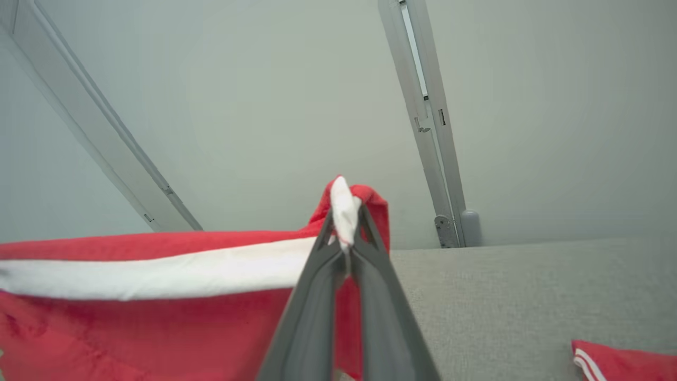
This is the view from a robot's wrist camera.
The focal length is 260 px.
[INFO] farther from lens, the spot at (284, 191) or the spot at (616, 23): The spot at (284, 191)
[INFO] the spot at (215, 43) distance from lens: 61.8 cm
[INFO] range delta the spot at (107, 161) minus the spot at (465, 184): 27.4 cm
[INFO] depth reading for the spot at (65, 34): 76.8 cm
